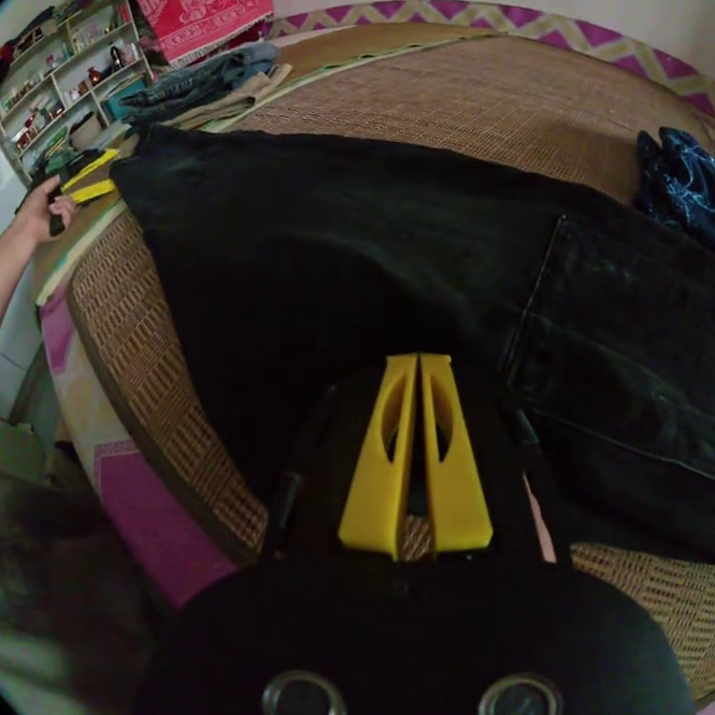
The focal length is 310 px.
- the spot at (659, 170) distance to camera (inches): 7.6
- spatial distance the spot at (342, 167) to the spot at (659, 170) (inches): 14.6
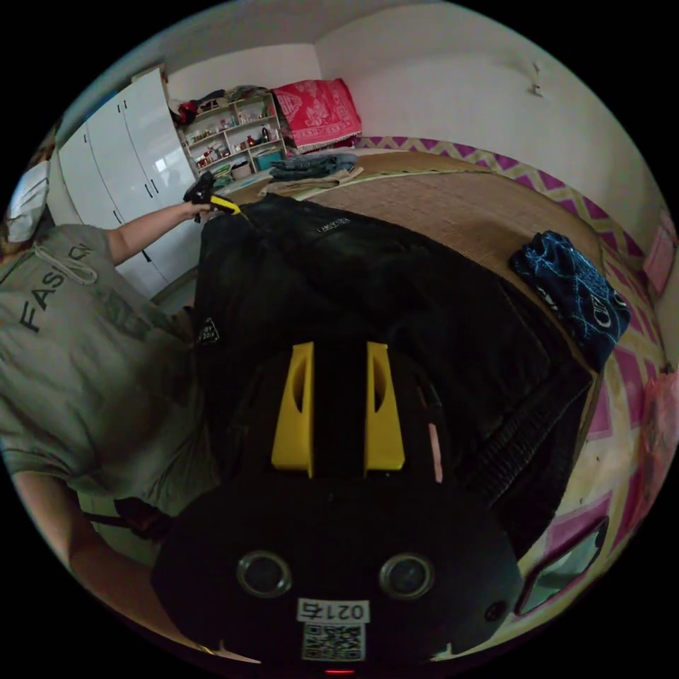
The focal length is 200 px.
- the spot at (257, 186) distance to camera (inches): 40.2
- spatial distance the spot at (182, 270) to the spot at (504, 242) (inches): 118.8
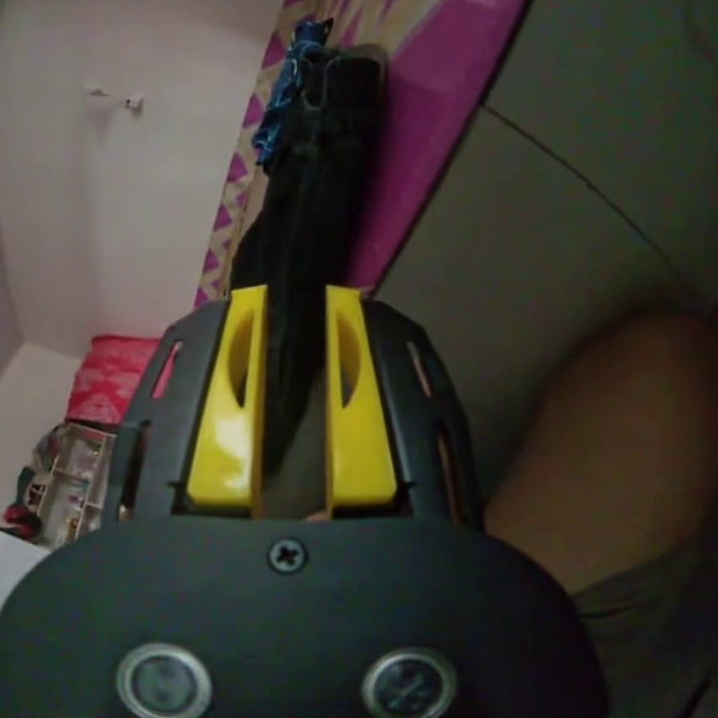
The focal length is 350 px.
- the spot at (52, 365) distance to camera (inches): 109.5
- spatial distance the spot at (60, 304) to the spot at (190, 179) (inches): 76.4
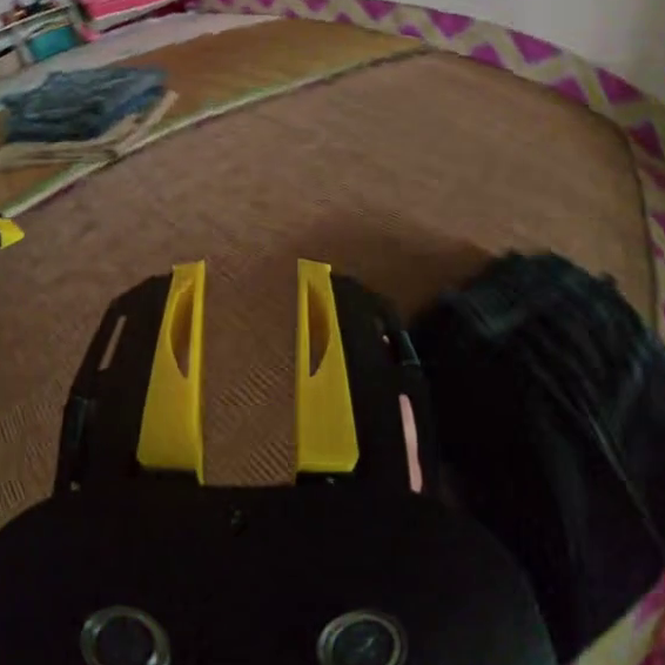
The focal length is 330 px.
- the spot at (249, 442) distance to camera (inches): 12.3
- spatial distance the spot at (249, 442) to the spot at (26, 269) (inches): 17.3
